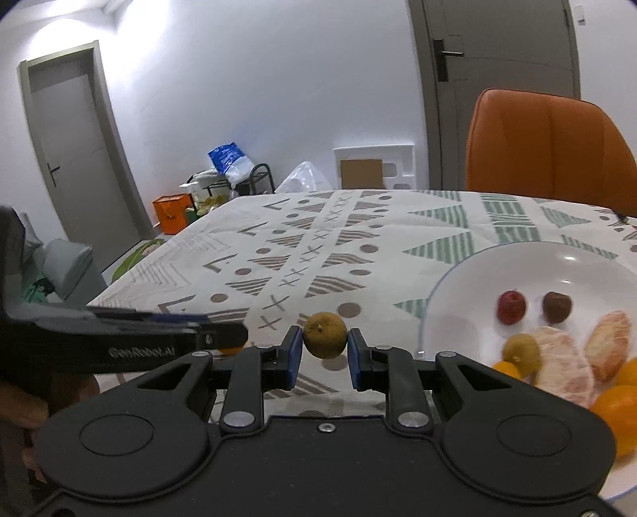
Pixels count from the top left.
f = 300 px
> Looking at this photo, is the small brownish-green fruit at pixel (325, 335) or the white plate at pixel (470, 271) farther from where the picture was taken?
white plate
> How much distance separates the camera from pixel (341, 96) in feet?
5
> which one is more distant pixel (361, 210) or pixel (323, 187)
pixel (323, 187)
> Tell me the distance between the camera and pixel (141, 51). Report lengths in feet.
5
